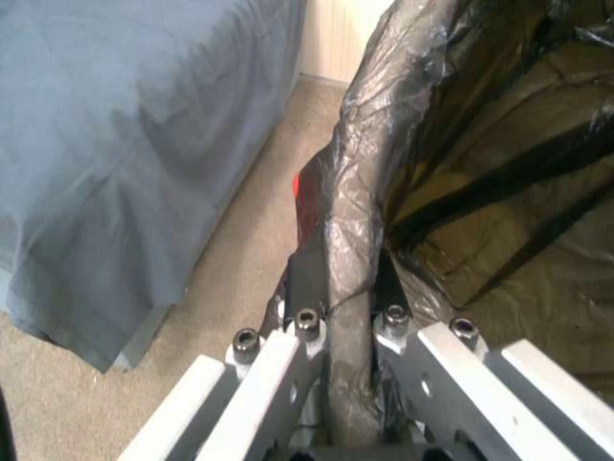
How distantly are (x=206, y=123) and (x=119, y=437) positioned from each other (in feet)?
1.163

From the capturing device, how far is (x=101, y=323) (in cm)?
32.4

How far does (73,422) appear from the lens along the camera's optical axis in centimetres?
45.0

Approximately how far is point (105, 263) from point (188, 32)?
0.754 feet

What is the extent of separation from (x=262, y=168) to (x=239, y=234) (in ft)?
0.517

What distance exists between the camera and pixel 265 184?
0.695 m

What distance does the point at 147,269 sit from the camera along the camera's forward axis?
1.113 feet

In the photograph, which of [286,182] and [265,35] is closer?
[265,35]

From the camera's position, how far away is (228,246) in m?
0.605

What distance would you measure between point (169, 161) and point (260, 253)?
284 millimetres

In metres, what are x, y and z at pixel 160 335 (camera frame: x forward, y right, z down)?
(0.523, -0.244, 0.127)

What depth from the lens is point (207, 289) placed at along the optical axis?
1.832 ft

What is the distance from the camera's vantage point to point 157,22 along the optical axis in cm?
39.1

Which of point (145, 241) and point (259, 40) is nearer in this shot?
point (145, 241)

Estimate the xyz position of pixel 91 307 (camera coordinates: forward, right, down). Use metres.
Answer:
(0.305, -0.211, 0.054)

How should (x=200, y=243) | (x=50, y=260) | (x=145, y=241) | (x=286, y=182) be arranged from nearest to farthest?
(x=50, y=260), (x=145, y=241), (x=200, y=243), (x=286, y=182)

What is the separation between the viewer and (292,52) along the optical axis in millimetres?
654

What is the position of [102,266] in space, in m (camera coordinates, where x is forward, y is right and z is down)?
(0.296, -0.194, 0.022)

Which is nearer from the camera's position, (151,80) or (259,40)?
(151,80)

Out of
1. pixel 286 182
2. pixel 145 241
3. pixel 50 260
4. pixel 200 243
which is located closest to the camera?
pixel 50 260

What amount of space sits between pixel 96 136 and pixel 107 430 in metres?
0.341

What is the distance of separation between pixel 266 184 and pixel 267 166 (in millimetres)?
52

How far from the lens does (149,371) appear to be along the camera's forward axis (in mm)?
493
